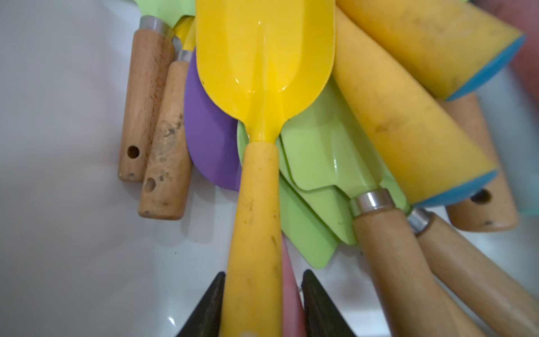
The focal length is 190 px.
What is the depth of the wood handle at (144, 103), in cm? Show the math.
Physical size ≈ 7.8 cm
Opposite edges: (134, 181), (155, 32)
Size in pixels = √((155 − 134)² + (181 − 32)²) = 150 px
Distance from the camera = focal length × physical size ÷ size in pixels = 190 × 7.8 ÷ 150 = 9.9 cm
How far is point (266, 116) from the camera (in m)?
0.090
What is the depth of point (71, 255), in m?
0.080
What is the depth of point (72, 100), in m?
0.092
